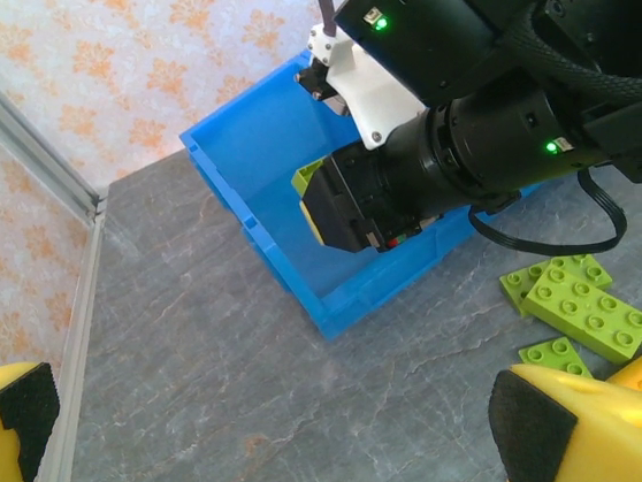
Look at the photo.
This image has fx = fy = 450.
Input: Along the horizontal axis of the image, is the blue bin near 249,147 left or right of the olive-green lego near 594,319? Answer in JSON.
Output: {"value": "left"}
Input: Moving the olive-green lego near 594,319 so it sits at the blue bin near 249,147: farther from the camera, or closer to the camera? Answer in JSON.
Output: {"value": "farther"}
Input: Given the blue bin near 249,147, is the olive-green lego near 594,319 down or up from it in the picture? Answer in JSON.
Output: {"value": "down"}
